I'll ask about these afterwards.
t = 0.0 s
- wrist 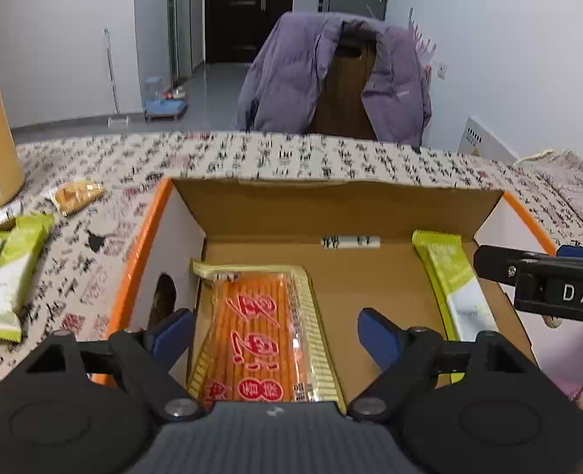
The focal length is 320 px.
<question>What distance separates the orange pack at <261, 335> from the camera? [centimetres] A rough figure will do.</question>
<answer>20</answer>
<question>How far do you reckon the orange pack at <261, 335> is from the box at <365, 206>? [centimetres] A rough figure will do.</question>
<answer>15</answer>
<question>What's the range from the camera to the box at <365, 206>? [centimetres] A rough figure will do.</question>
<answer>28</answer>
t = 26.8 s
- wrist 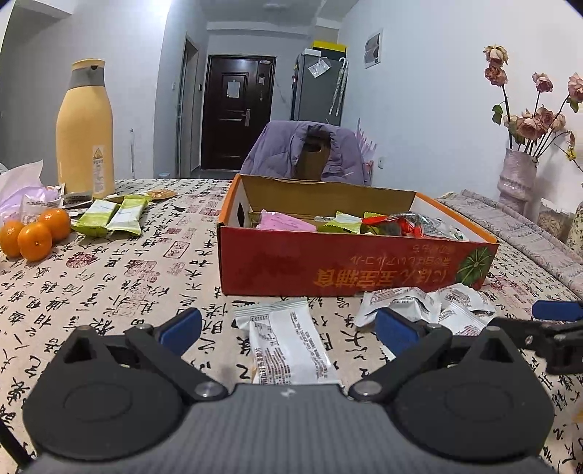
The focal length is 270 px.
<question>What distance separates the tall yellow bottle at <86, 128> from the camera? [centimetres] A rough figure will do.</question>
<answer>39</answer>
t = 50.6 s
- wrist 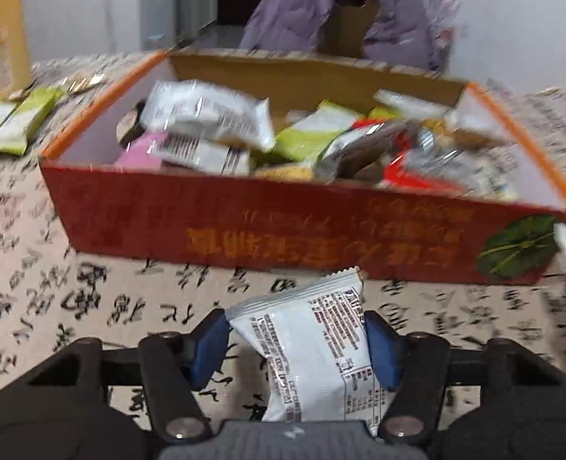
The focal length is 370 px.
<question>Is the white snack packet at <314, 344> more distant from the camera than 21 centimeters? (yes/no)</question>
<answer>no</answer>
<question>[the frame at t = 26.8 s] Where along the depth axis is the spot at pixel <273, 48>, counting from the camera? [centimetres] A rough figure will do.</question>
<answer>378</answer>
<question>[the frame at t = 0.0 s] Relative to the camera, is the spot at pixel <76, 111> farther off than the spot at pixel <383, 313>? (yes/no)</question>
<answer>yes</answer>
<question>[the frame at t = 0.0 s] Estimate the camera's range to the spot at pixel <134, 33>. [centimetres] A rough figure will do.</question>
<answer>187</answer>
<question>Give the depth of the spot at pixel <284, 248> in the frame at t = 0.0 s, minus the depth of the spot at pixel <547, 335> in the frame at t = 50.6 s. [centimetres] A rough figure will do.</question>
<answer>10</answer>
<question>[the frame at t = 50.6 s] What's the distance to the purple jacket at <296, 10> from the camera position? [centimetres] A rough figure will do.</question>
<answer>100</answer>
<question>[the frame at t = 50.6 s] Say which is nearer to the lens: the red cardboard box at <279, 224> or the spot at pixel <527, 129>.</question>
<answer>red cardboard box at <279, 224></answer>
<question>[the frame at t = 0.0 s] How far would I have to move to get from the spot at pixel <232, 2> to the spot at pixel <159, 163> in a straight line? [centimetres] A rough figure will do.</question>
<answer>434</answer>
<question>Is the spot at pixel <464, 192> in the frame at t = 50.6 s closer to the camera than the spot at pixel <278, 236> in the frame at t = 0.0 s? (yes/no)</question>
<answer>yes</answer>
